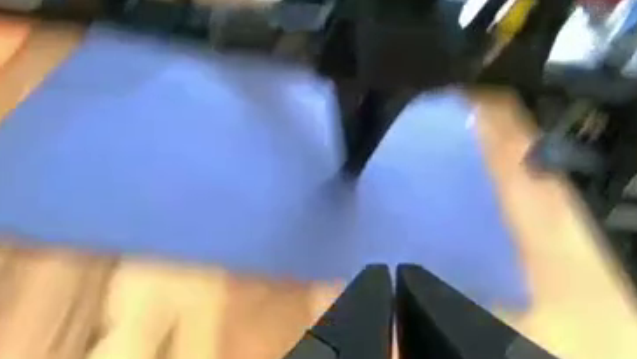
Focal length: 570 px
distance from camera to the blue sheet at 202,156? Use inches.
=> 14.1 in.
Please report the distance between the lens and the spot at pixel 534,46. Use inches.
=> 19.4 in.
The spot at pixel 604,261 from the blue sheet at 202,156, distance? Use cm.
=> 26.1 cm.
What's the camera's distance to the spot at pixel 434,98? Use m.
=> 0.491 m.
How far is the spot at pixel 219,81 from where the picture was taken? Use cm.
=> 43.6 cm.
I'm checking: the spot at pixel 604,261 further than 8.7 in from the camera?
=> Yes.
